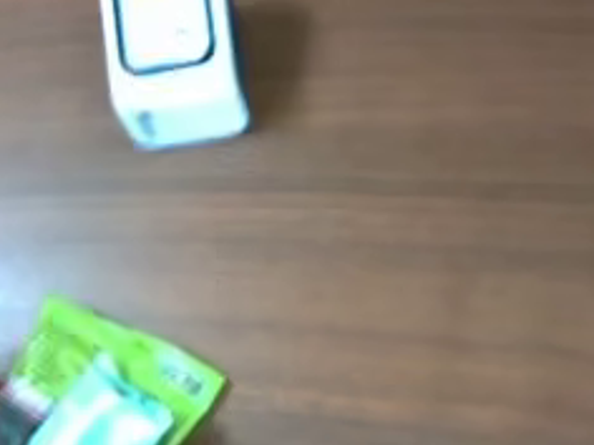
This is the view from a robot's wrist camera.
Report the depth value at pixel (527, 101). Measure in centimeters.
57.4 centimeters.

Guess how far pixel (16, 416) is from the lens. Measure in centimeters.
52.8 centimeters.

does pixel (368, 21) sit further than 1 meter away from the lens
No.

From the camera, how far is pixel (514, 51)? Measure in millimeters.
591 millimeters.

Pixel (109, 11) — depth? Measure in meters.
0.574 meters.

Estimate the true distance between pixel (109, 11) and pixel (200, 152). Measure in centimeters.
12.0 centimeters.

